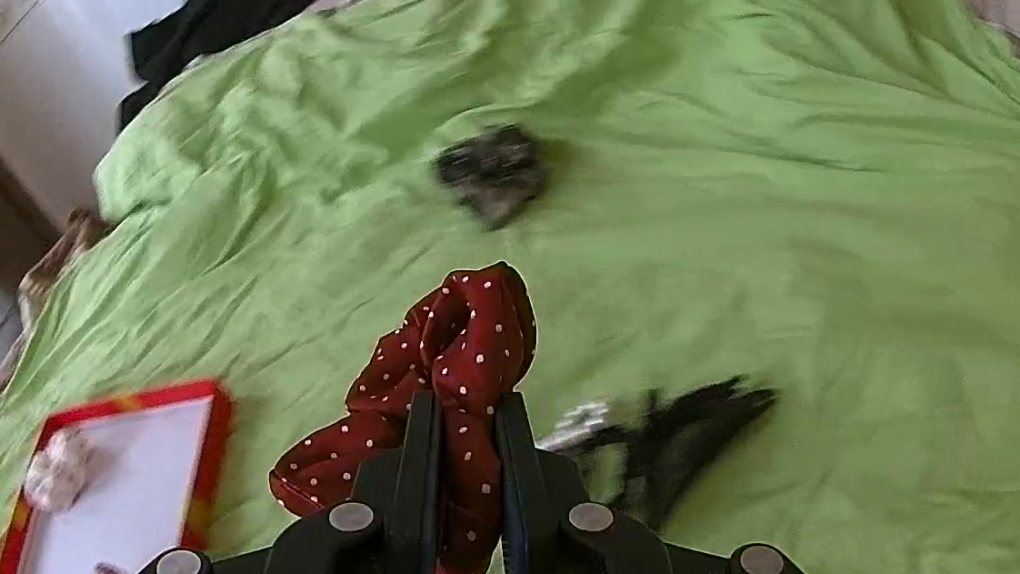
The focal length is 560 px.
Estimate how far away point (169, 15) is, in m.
0.755
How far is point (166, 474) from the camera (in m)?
0.407
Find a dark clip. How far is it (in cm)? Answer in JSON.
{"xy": [688, 427], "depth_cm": 27.1}
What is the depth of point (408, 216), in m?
0.527
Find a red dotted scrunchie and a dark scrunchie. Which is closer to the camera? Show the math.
Red dotted scrunchie: pixel (461, 354), depth ≈ 12.2 cm
Dark scrunchie: pixel (493, 172), depth ≈ 46.5 cm
Comparison: 12.2 < 46.5
Closer: red dotted scrunchie
